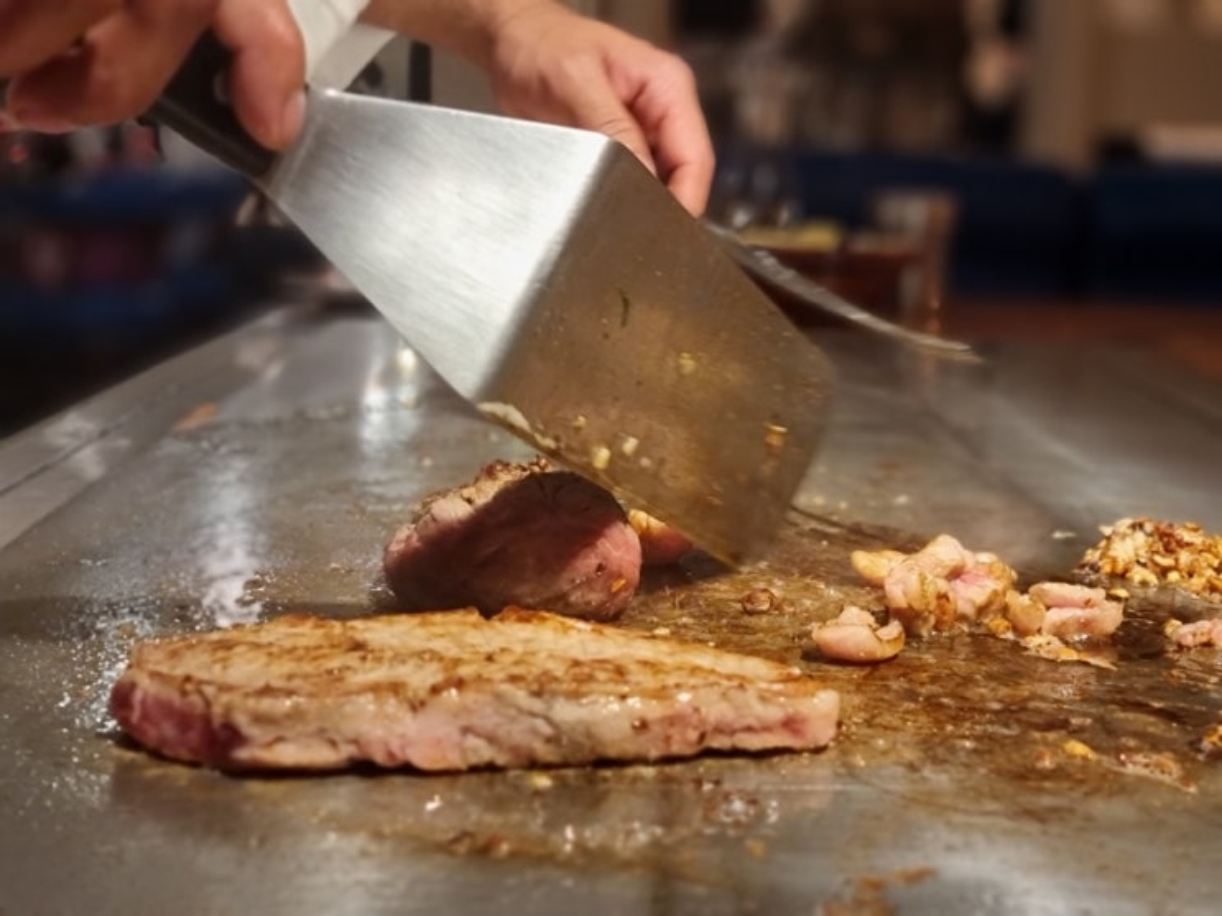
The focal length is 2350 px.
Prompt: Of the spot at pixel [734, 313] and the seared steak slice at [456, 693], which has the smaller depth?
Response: Pretty sure it's the seared steak slice at [456, 693].

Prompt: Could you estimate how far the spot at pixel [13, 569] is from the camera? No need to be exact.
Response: Depth: 69 cm.

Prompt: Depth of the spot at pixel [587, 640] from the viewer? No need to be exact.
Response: Maybe 59 cm.

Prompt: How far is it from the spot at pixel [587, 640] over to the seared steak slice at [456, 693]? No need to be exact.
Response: Close to 6 cm.

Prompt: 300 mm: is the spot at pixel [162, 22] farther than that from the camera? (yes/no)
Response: yes

